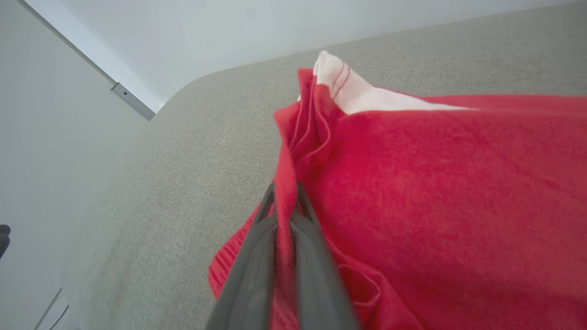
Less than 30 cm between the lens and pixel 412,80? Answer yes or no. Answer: Yes
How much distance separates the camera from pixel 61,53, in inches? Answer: Pixel 61,53 sits about 29.4 in away.
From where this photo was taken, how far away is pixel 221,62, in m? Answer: Estimated at 0.617 m.
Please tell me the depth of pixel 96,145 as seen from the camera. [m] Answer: The camera is 0.855 m from pixel 96,145.
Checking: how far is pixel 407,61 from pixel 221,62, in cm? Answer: 55.0 cm
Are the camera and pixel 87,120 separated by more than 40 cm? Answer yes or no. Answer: Yes
